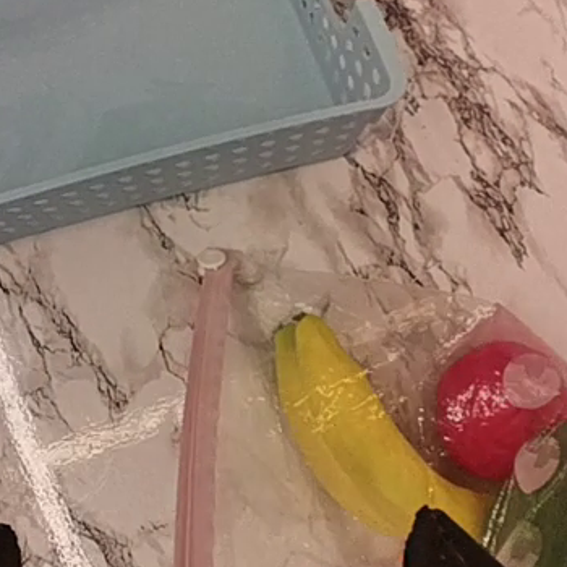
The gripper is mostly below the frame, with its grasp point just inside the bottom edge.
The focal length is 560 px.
Input: How far is the fingertip position from the bag at (352, 405)? [centimetres] Leave out the unit.
Output: 16.8
Input: How far is the fingertip position from the red fruit? [centimetres] Leave out the unit.
Output: 18.4
Input: How far is the fingertip position from the yellow banana at (355, 451)? [centimetres] Leave out the unit.
Output: 16.7
